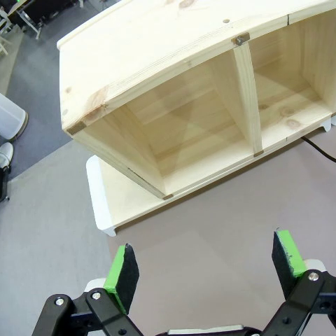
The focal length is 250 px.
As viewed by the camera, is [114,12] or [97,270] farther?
[97,270]

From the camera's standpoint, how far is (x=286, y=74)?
1.577ft

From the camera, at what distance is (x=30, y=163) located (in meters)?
1.97

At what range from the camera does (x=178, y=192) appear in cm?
48.5

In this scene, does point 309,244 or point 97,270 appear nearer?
point 309,244

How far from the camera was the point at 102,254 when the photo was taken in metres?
1.38

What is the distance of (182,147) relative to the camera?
0.51m

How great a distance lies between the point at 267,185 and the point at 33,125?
2281mm

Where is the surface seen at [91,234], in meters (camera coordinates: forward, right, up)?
(1.463, -0.463, -0.407)

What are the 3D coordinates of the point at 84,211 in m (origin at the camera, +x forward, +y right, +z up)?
(1.552, -0.537, -0.280)

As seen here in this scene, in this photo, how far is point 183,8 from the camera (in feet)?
0.83

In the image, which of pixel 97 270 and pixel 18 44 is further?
pixel 18 44

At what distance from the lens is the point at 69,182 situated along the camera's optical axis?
1695mm

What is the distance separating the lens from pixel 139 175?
387 millimetres

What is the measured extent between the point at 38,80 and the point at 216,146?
8.974 ft

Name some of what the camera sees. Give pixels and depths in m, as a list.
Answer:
- shelf [207, 84]: 0.512 m

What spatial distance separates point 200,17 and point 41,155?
2025mm

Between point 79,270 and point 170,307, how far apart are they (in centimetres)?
114.0
